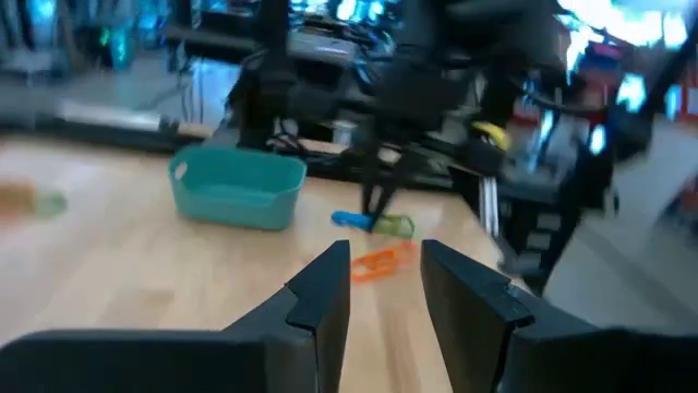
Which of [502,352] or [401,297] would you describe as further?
[401,297]

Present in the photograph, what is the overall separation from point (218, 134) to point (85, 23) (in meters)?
4.226

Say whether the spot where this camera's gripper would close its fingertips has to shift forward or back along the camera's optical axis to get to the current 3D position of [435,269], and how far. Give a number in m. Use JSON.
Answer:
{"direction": "back", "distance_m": 0.019}

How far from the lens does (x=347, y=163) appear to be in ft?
1.884

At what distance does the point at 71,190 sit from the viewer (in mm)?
428

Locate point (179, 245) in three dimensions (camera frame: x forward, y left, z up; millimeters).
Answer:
(375, 184, -48)

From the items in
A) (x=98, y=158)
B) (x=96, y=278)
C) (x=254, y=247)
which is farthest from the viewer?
(x=98, y=158)

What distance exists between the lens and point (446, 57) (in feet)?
0.912

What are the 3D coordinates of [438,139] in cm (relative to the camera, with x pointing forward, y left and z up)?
(29.7, -7.3, 5.1)

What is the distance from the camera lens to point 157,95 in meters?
3.520

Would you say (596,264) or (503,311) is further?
(596,264)

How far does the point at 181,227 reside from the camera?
0.403 m

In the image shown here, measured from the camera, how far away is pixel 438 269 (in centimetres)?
8.8

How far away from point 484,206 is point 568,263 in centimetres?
182.4

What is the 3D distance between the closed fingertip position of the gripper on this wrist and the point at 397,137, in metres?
0.201

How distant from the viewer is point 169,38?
2.759 ft

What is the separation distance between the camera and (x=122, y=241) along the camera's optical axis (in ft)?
1.191

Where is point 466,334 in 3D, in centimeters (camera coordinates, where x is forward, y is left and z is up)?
(7.4, -2.4, -2.8)

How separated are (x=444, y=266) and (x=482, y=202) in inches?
19.23

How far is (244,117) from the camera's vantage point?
53.8 cm

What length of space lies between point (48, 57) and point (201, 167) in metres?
4.275

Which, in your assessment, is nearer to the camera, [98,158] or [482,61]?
[482,61]

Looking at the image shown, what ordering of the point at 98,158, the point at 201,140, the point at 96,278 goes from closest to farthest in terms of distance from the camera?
the point at 96,278 < the point at 98,158 < the point at 201,140

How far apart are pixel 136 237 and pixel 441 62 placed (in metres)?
0.348

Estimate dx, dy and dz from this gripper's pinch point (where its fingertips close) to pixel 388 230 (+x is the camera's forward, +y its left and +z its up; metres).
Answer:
(0.358, -0.038, -0.022)

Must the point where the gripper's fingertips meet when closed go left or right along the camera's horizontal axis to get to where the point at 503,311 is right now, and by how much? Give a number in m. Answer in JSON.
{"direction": "right", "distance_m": 0.017}

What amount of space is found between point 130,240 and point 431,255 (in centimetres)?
37.3
